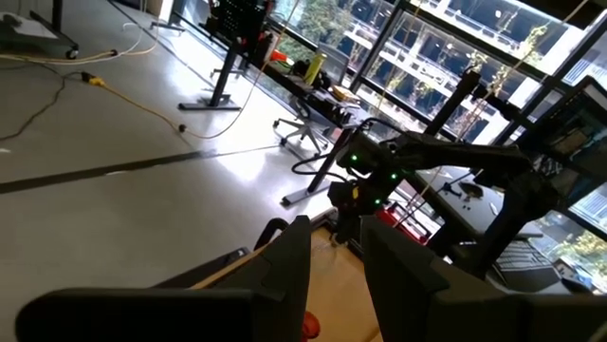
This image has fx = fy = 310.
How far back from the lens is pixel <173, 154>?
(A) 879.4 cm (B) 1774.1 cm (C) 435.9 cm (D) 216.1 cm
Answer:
D
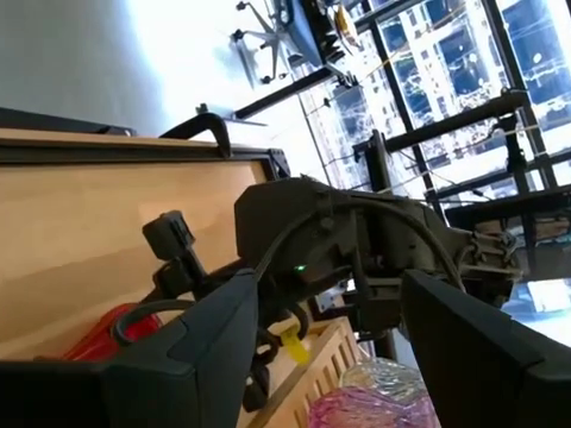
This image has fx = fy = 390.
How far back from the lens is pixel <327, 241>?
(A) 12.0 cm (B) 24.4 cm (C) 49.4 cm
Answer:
B
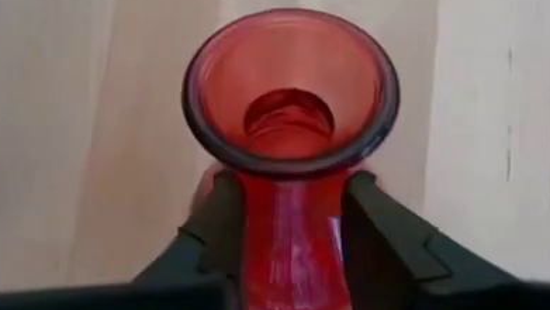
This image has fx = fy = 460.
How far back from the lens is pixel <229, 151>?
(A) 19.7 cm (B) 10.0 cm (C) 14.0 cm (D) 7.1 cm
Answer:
B
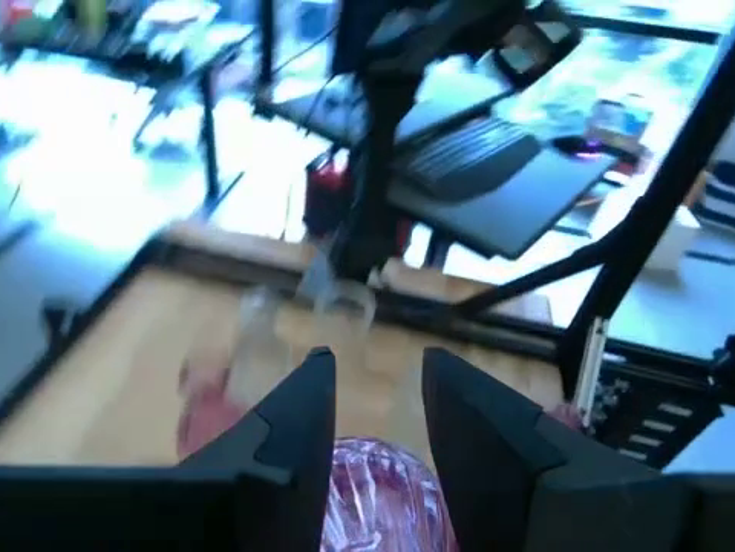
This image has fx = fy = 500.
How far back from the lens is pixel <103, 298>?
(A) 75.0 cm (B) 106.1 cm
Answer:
A
